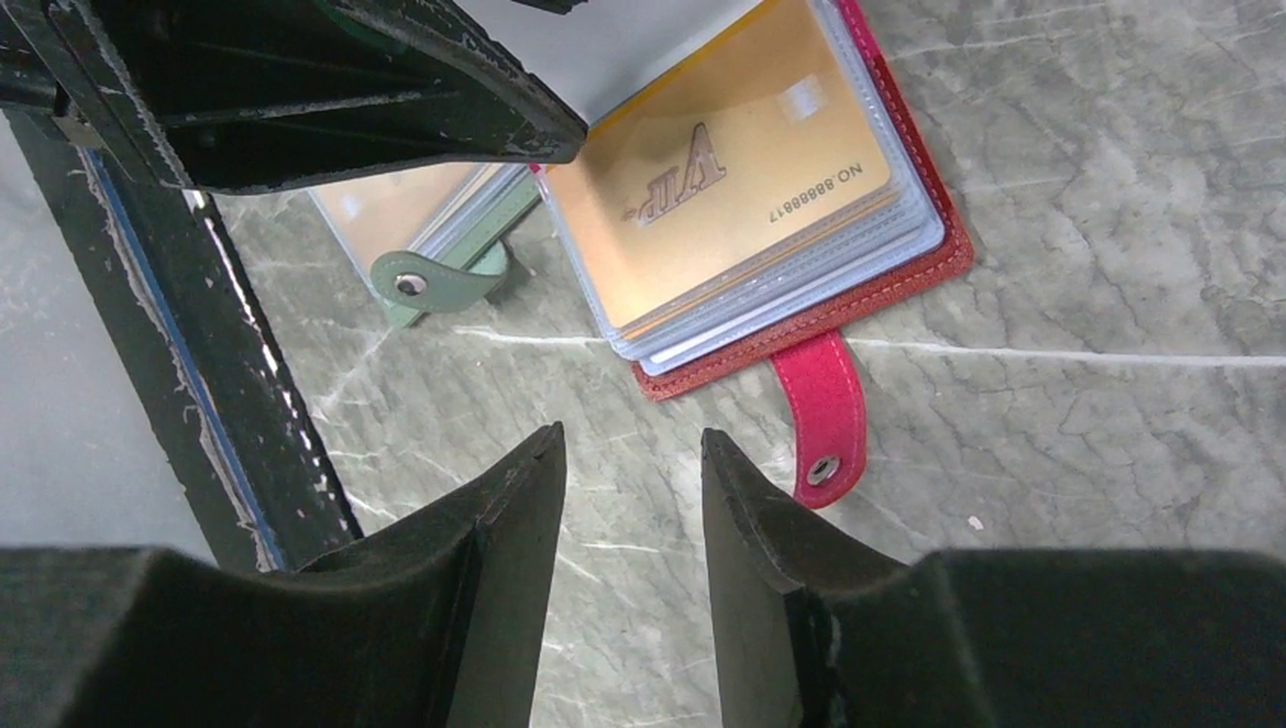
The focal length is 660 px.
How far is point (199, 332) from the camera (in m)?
0.32
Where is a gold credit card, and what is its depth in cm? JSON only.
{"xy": [734, 158], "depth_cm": 16.7}
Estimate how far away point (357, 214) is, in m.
0.24
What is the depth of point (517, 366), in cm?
23.9
